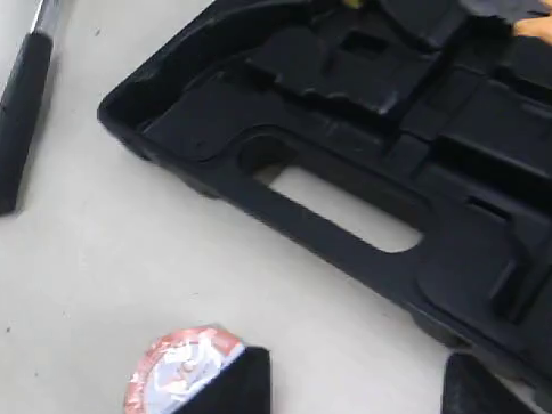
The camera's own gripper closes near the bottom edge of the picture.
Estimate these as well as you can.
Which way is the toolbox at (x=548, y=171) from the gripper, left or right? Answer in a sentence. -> To line up with the toolbox, the gripper must shift right.
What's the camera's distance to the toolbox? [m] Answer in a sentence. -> The estimated depth of the toolbox from the camera is 0.236 m.
